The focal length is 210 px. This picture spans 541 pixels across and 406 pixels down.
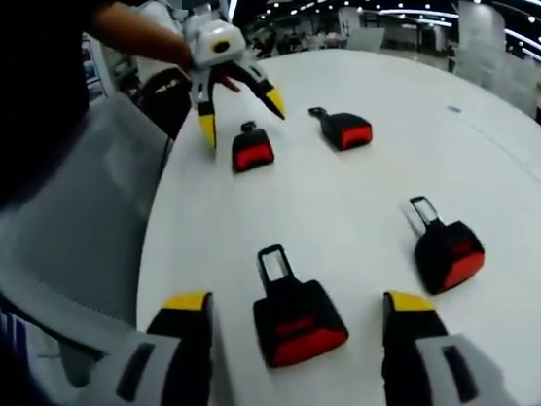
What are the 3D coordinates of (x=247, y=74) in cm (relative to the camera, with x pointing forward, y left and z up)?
(26.4, 3.8, 19.2)

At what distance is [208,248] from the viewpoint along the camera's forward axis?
185 millimetres

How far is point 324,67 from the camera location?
26.60 inches

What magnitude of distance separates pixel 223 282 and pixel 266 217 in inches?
2.88

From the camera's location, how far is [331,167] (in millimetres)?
223

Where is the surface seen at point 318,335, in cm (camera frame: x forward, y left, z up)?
(8.9, -2.4, -6.9)

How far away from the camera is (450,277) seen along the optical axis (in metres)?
0.087

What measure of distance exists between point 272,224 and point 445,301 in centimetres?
16.1

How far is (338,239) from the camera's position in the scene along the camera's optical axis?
0.159 m

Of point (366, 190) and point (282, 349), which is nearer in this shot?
point (282, 349)

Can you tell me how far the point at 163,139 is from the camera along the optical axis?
1.346 ft

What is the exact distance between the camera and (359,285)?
0.127 m

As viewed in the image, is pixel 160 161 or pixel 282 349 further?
pixel 160 161

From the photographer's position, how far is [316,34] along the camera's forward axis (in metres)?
4.172

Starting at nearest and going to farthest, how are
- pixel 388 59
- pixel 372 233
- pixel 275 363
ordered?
pixel 275 363, pixel 372 233, pixel 388 59

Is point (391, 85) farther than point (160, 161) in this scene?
Yes

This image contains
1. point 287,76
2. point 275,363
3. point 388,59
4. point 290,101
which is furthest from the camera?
point 388,59

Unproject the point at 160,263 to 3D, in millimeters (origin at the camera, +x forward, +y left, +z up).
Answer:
(187, 117, -62)

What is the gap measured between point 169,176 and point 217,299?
0.763 feet

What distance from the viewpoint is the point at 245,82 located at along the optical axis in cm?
27.8

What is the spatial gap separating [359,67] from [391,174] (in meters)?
0.693

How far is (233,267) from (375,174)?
0.170m

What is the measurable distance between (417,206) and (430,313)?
0.438 feet
